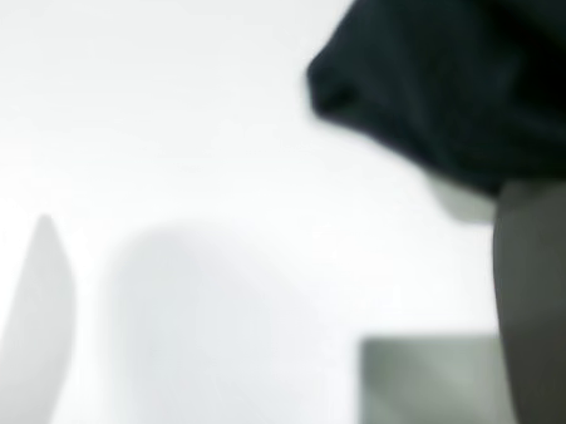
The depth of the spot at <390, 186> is 14.7 cm.
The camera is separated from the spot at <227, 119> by 15.7 cm.
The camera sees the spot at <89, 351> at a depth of 15.7 cm.
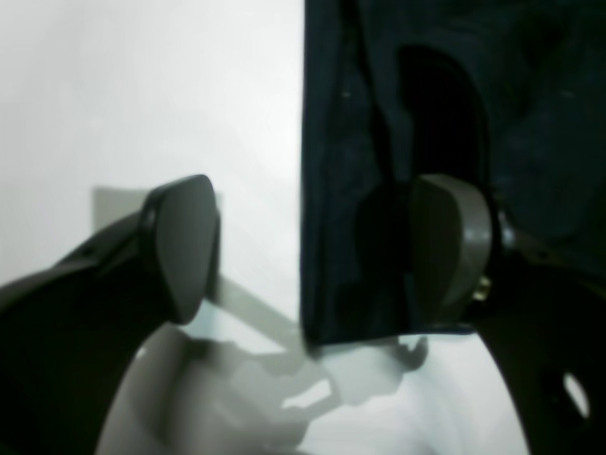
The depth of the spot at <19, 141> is 15.5 cm.
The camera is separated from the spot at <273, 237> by 16.7 cm.
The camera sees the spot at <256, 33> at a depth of 15.5 cm.
